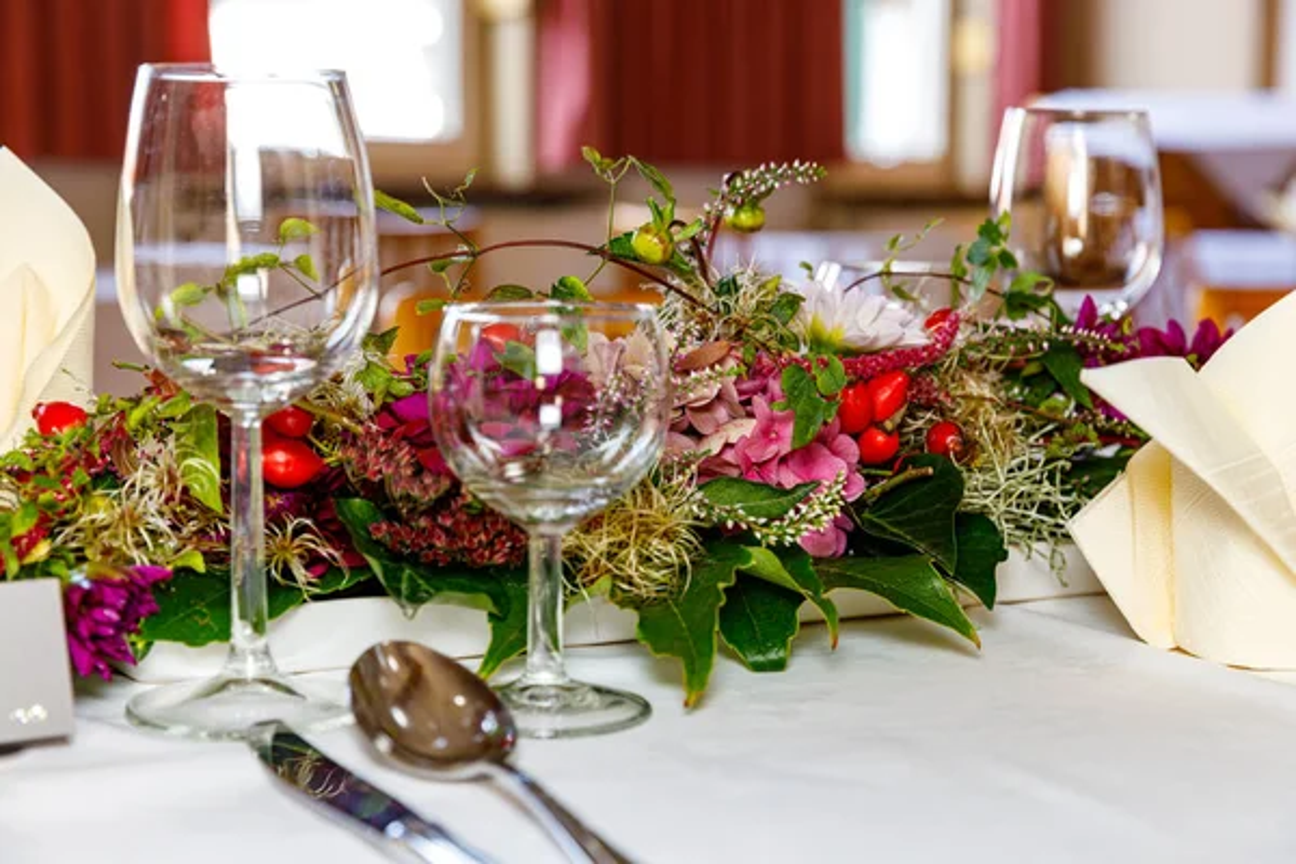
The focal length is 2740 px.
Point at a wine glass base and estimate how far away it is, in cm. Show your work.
Position in the image: (238, 707)
Endpoints: (126, 711), (346, 703)
Size in pixels = √((346 − 126)² + (711 − 703)²) = 220 px
True size ≈ 6.7 cm
Distance = focal length × true size ÷ size in pixels = 2740 × 6.7 ÷ 220 = 83.4 cm
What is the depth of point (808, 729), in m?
0.835
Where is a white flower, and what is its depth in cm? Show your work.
Position in the image: (854, 322)
Endpoints: (798, 312), (925, 333)
Size in pixels = √((925 − 798)² + (333 − 312)²) = 129 px
True size ≈ 4.8 cm
Distance = focal length × true size ÷ size in pixels = 2740 × 4.8 ÷ 129 = 102.0 cm
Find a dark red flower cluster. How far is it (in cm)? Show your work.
Position in the image: (454, 534)
Endpoints: (370, 530), (525, 538)
Size in pixels = √((525 − 370)² + (538 − 530)²) = 155 px
True size ≈ 5.0 cm
Distance = focal length × true size ÷ size in pixels = 2740 × 5.0 ÷ 155 = 88.4 cm
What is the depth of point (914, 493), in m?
0.977
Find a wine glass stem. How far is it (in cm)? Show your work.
Position in the image: (247, 551)
Endpoints: (245, 413), (249, 677)
Size in pixels = √((249 − 245)² + (677 − 413)²) = 264 px
True size ≈ 8.1 cm
Distance = focal length × true size ÷ size in pixels = 2740 × 8.1 ÷ 264 = 84.1 cm
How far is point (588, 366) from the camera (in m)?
0.799
